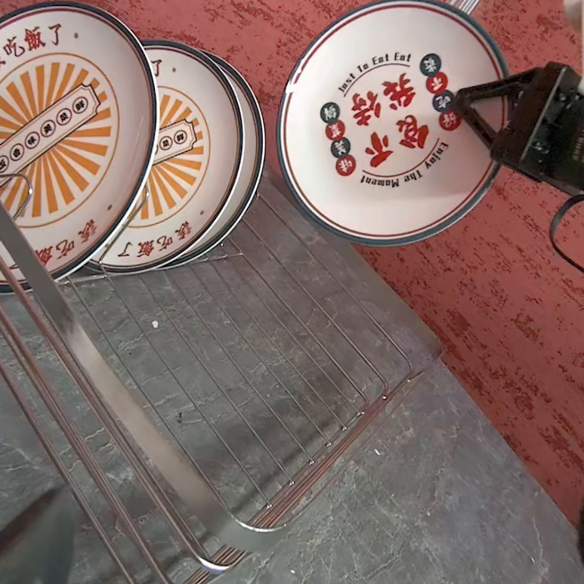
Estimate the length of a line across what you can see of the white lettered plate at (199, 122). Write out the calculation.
Actual span ≈ 16.1 cm
Edge pixels: (156, 265), (202, 54)
Span in pixels = √((202 - 156)² + (265 - 54)²) = 216 px
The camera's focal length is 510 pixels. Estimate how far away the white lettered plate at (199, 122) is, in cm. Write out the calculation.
Distance from the camera = focal length × actual span / span in pixels = 510 × 16.1 / 216 = 38.0 cm
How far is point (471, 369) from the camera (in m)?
0.791
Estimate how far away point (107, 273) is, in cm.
38.5
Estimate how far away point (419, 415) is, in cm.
58.5
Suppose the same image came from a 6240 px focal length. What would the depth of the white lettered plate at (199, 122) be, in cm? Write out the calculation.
Distance from the camera = focal length × actual span / span in pixels = 6240 × 16.1 / 216 = 465.1 cm
